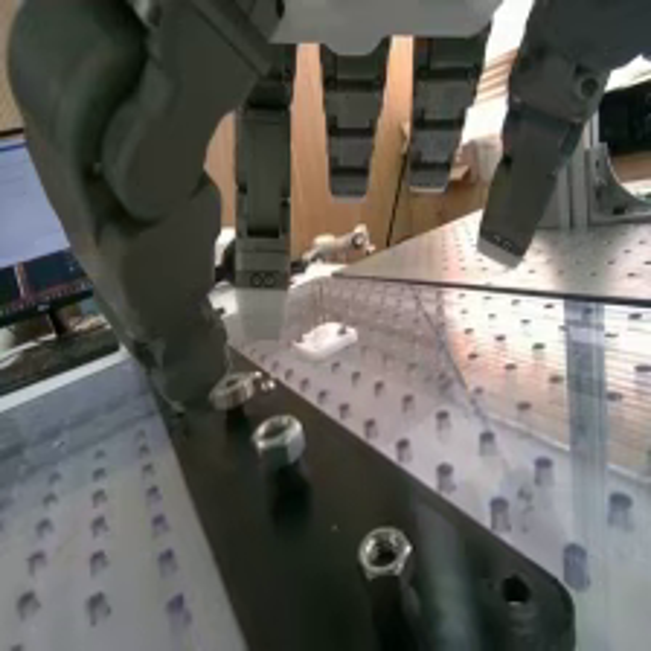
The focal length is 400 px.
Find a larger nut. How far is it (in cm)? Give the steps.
Location: (280, 443)
Endpoints: (270, 418), (289, 464)
Apparent size = √((289 - 270)² + (464 - 418)²) = 50 px
Actual size ≈ 1.9 cm
Depth = focal length · actual size / apparent size = 400 · 1.9 / 50 = 15.2 cm
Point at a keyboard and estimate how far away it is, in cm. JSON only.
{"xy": [45, 361], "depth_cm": 81.2}
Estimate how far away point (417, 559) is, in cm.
11.3
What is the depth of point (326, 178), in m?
2.999
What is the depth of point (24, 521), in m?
0.201
